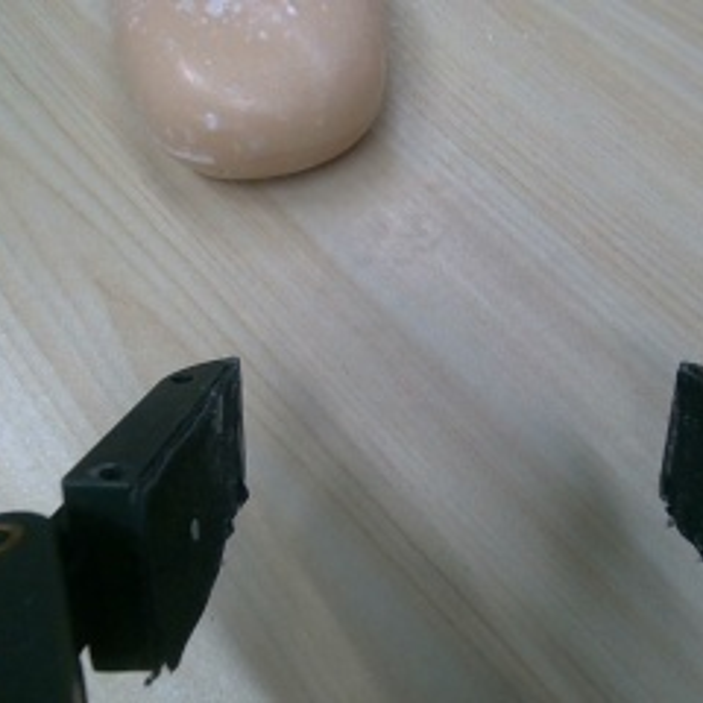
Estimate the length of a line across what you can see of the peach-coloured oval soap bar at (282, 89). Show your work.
Physical span ≈ 4.9 cm
Edges: (133, 89), (382, 89)
Span in pixels = 382 − 133 = 249 px
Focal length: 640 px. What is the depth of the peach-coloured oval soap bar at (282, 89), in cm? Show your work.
Distance = focal length × physical span / span in pixels = 640 × 4.9 / 249 = 12.6 cm
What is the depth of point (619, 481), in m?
0.119
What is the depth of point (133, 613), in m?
0.064
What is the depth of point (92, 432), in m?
0.124
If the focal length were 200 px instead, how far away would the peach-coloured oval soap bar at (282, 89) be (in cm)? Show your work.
Distance = focal length × physical span / span in pixels = 200 × 4.9 / 249 = 3.9 cm
